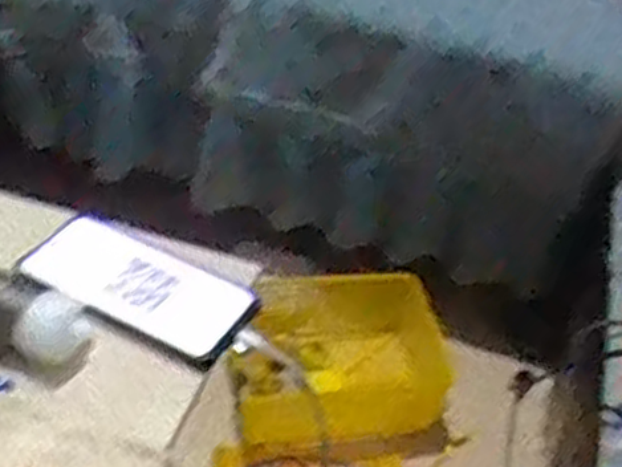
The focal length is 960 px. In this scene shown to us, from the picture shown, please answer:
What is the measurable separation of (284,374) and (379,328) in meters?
0.135

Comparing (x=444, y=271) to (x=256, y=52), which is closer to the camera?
(x=256, y=52)

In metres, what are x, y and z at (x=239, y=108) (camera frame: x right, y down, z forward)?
(-0.090, -0.158, 1.203)

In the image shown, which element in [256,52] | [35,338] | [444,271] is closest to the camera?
[35,338]

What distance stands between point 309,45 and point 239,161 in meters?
0.181

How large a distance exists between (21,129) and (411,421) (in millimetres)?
672

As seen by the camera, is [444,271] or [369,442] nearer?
[369,442]

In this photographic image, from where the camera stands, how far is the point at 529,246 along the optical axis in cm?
116.4

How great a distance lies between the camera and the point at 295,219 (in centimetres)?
129.4

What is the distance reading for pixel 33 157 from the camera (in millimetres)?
1365

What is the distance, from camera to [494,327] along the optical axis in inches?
53.89

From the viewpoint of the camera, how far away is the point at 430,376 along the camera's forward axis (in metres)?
1.215

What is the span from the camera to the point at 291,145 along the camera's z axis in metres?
1.234

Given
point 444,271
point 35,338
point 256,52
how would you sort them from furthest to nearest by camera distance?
point 444,271 → point 256,52 → point 35,338

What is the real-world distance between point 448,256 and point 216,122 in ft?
1.215

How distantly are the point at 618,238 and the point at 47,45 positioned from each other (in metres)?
0.764

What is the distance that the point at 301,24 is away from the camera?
1149mm

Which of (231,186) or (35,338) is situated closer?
(35,338)

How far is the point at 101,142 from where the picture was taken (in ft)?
4.296

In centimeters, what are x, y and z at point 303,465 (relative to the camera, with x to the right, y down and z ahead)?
(-1.0, 27.4, 113.8)

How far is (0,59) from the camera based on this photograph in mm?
1304

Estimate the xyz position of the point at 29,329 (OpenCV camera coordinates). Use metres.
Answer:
(-0.174, 0.059, 0.591)

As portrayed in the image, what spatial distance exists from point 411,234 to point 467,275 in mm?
94
